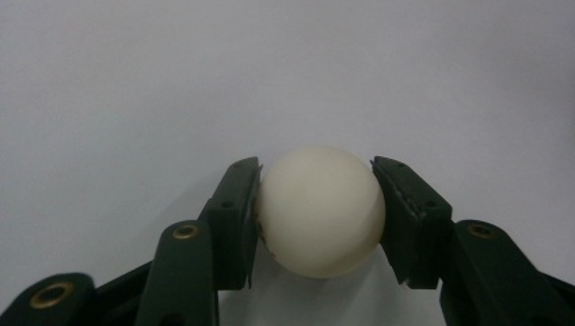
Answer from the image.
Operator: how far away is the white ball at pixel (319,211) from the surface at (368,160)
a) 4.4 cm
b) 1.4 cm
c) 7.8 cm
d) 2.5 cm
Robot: c) 7.8 cm
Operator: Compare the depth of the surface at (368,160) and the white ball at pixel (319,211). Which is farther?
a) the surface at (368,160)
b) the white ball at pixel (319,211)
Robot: a) the surface at (368,160)
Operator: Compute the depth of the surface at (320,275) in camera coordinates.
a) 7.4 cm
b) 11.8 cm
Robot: a) 7.4 cm
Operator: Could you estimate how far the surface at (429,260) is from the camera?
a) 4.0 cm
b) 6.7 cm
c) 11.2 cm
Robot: b) 6.7 cm
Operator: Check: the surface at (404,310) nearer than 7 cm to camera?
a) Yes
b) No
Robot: b) No
